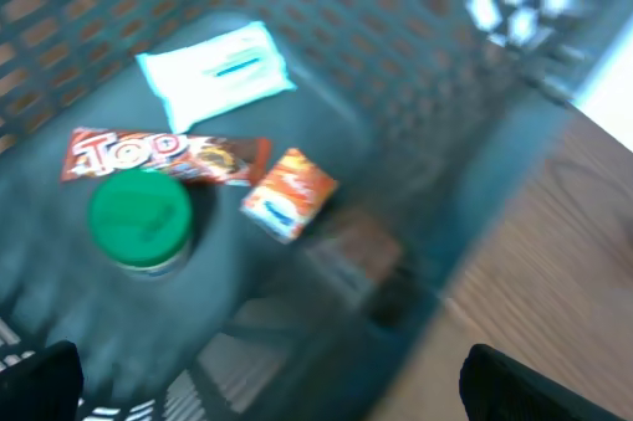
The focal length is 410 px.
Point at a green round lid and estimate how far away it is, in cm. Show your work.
Pixel: (141, 220)
Edge pixels: (87, 222), (192, 222)
Span in the image = 192 − 87 = 105 px
Real span ≈ 6.7 cm
Depth = focal length × real span ÷ span in the image = 410 × 6.7 ÷ 105 = 26.2 cm
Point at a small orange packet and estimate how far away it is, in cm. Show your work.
Pixel: (291, 193)
Edge pixels: (262, 228), (315, 165)
Span in the image = √((315 − 262)² + (228 − 165)²) = 82 px
Real span ≈ 7.4 cm
Depth = focal length × real span ÷ span in the image = 410 × 7.4 ÷ 82 = 37.0 cm
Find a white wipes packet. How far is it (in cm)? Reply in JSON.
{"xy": [217, 72], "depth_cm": 38.4}
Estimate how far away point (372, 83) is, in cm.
38.2
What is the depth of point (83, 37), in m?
0.311
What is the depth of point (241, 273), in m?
0.352
